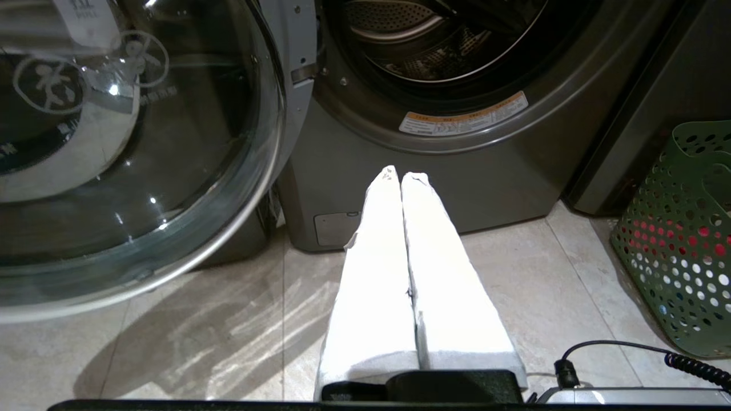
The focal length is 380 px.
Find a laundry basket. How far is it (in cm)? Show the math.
Pixel: (671, 234)
Edge pixels: (671, 140), (671, 340)
Span in pixels = 340 - 140 = 200 px
Physical span ≈ 38.6 cm
Depth = focal length · physical span / span in pixels = 380 · 38.6 / 200 = 73.3 cm
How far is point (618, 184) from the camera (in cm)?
85.7
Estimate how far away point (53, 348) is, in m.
0.745
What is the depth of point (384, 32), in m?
1.034
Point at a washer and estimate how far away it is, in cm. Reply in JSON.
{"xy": [493, 127], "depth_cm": 69.4}
